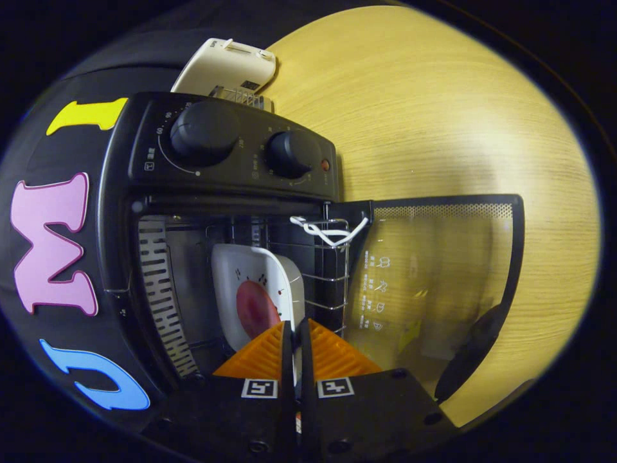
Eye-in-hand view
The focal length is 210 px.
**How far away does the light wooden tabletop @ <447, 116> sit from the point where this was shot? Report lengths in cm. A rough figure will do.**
Approximately 12 centimetres.

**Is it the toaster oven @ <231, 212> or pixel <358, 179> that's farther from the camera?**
Pixel <358, 179>.

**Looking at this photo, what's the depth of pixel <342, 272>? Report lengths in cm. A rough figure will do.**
Approximately 16 centimetres.

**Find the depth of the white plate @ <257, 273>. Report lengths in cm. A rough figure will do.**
Approximately 18 centimetres.

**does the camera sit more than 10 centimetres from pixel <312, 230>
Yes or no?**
Yes.

